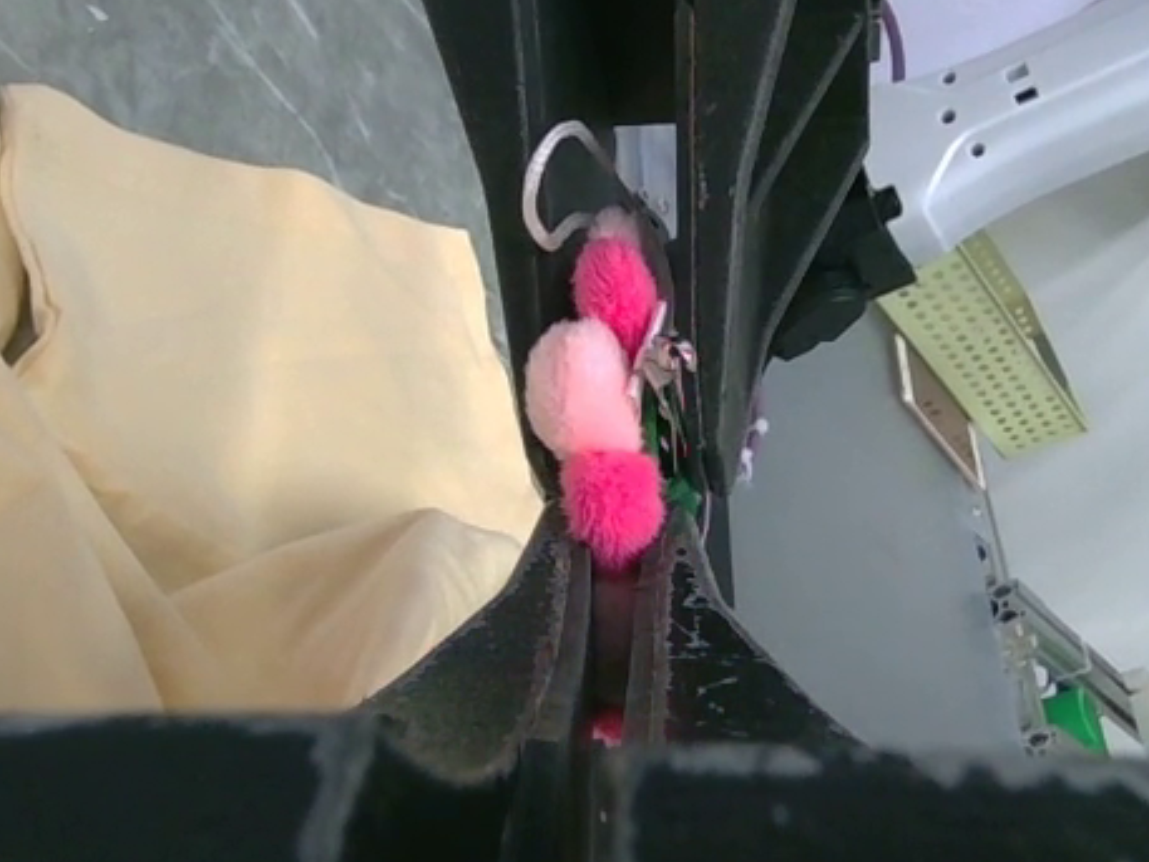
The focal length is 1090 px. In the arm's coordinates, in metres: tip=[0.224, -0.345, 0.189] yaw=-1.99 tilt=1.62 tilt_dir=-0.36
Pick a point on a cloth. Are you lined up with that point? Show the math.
Cloth: at (182, 516)
Spot straight below the gripper: (634, 530)
Gap right in the picture: about 0.005 m, after correcting for the viewing angle (in raw pixels, the point is left of the landing spot)
Gap up in the picture: about 0.085 m
Picture right, in the arm's axes = (cos(yaw), sin(yaw)) = (cos(-1.99), sin(-1.99)) = (-0.407, -0.913)
Picture up, in the arm's axes = (-sin(yaw), cos(yaw)) = (0.913, -0.407)
Move = gap right * picture right + gap up * picture up = 0.005 * (-0.407, -0.913) + 0.085 * (0.913, -0.407) = (0.076, -0.039) m
Goal = tip + move = (0.224, -0.345) + (0.076, -0.039) = (0.300, -0.384) m
Distance to move = sqrt(0.076^2 + (-0.039)^2) = 0.085 m
Lined up (within 0.02 m)? 0.085 >= 0.02, so no
